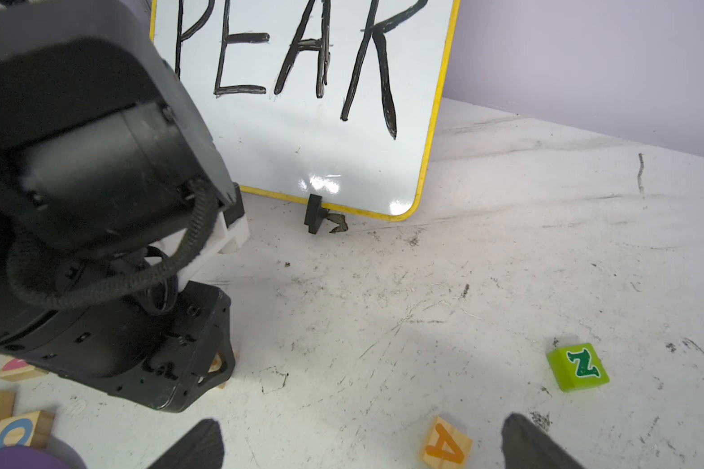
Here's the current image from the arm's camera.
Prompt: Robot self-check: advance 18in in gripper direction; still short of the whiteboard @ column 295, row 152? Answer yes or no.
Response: no

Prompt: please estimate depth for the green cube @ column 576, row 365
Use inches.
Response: around 9.3in

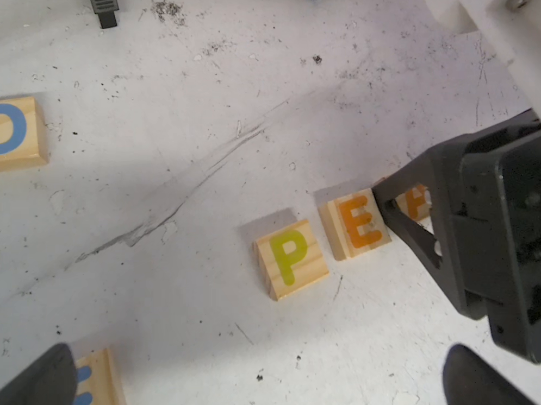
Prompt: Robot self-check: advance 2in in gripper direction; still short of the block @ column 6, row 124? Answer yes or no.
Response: yes

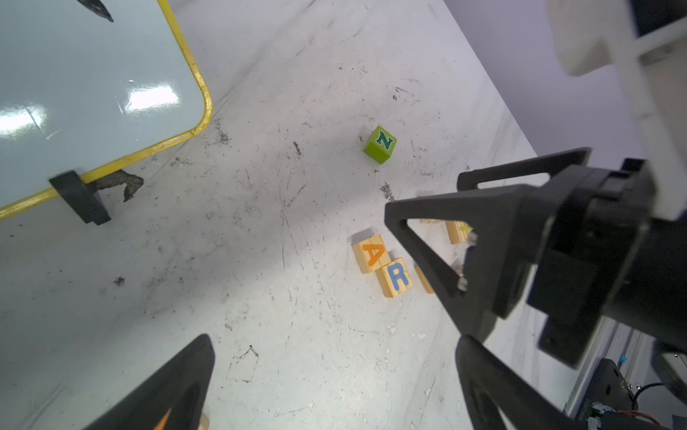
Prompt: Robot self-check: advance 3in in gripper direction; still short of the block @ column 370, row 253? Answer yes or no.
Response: yes

